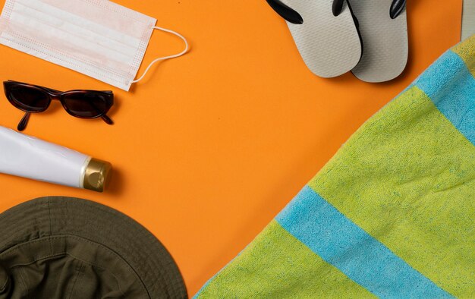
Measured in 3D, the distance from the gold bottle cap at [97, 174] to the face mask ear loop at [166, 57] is 173mm.
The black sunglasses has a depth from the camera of 915mm.
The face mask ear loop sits 935mm from the camera.
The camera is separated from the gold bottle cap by 906mm.
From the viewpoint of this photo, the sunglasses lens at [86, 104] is 917mm away.
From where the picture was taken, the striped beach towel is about 866mm away.
